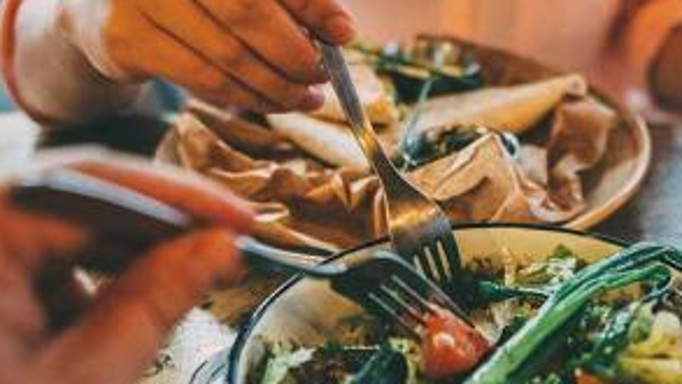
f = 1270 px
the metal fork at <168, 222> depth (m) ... 0.402
